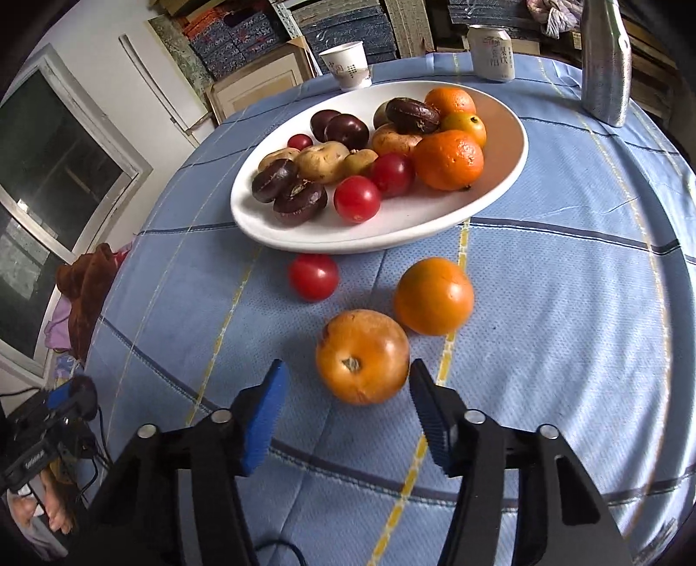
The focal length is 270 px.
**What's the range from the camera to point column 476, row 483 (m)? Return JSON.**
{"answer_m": 0.047}

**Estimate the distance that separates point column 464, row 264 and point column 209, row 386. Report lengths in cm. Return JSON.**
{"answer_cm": 19.4}

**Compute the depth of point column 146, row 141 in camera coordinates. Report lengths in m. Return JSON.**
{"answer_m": 0.876}

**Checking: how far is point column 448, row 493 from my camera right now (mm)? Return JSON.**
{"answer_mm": 96}

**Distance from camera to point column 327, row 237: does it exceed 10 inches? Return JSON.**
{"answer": false}

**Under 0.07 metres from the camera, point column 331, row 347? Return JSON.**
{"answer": false}

